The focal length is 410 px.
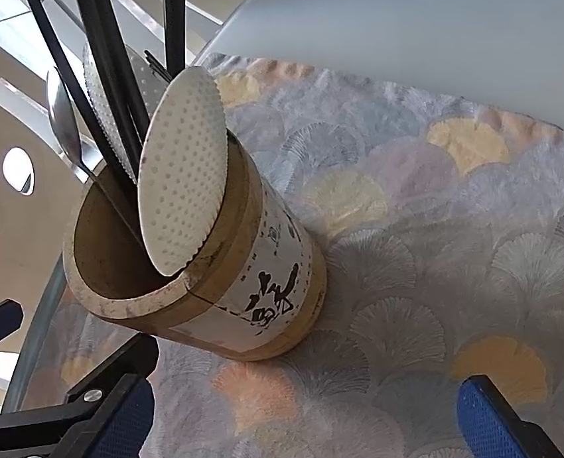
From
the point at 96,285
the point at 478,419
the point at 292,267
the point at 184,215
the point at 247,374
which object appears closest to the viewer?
the point at 478,419

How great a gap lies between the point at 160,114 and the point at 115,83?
0.037 metres

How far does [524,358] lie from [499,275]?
0.167ft

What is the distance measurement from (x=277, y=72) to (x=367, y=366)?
0.247m

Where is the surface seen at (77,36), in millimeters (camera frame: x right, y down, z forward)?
(-501, -484, 834)

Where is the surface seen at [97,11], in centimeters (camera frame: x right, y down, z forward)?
(-5.6, -6.7, 10.3)

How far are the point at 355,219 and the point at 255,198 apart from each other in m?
0.113

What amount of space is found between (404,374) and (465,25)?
0.297m

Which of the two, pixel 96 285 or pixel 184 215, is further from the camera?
pixel 96 285

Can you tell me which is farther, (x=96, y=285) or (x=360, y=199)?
(x=360, y=199)

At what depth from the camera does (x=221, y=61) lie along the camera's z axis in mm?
365

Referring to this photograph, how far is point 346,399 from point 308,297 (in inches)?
2.54

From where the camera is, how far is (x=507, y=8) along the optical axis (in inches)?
11.90

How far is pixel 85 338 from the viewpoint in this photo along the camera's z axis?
0.296 m

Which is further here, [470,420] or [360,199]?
[360,199]

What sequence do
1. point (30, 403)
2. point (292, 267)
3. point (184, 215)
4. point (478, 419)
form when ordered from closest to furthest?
1. point (478, 419)
2. point (184, 215)
3. point (292, 267)
4. point (30, 403)

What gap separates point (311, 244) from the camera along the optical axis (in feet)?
0.759

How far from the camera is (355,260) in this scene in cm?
24.6

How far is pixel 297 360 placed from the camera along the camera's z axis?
0.776 feet

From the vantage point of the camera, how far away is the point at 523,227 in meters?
0.218

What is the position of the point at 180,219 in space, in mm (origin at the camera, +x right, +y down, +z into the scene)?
(-30, -3, 117)

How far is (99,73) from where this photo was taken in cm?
11.9

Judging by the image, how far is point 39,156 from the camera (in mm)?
397
